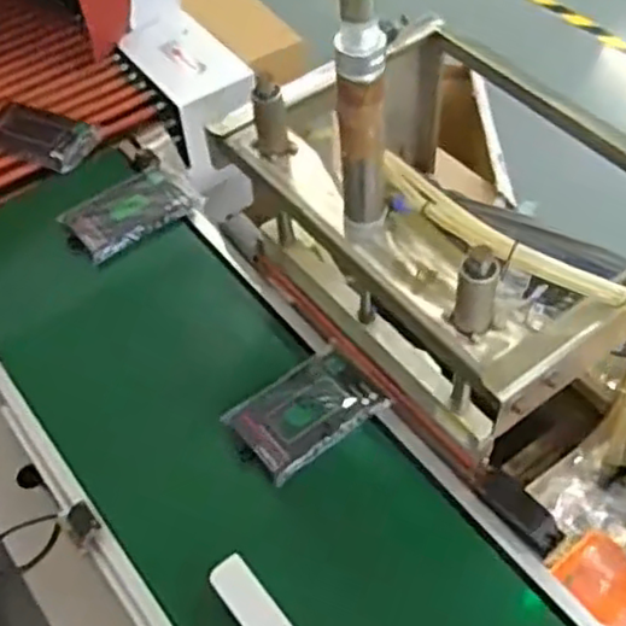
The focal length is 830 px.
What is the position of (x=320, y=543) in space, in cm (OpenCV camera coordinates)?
(0.6, 20.6, 72.8)

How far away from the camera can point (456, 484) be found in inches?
29.60

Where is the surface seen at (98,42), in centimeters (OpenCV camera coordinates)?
(-29.0, -36.5, 113.8)

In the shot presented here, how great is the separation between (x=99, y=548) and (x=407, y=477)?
287mm

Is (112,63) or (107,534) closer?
(107,534)

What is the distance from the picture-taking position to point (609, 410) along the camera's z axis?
792mm

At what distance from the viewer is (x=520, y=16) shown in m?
2.454

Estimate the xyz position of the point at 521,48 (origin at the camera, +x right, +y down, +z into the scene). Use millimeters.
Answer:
(622, -786, 2485)

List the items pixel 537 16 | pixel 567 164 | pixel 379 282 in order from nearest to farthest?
pixel 379 282, pixel 567 164, pixel 537 16

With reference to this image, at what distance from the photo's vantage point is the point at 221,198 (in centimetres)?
128.5

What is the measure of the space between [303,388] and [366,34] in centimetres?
36.7

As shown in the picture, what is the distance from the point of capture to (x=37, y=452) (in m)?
0.796

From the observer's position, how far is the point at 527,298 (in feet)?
2.862

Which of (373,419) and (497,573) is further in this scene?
(373,419)

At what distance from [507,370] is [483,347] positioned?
0.025 meters

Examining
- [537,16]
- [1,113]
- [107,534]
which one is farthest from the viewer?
[537,16]

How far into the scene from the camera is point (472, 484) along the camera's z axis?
73.9 centimetres

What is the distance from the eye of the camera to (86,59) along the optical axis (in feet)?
3.772

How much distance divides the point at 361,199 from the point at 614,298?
0.674ft

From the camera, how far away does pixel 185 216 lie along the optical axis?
3.195ft

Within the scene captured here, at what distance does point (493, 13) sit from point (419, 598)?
7.050ft

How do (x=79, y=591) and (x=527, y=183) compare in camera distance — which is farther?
(x=527, y=183)

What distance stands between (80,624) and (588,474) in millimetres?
520
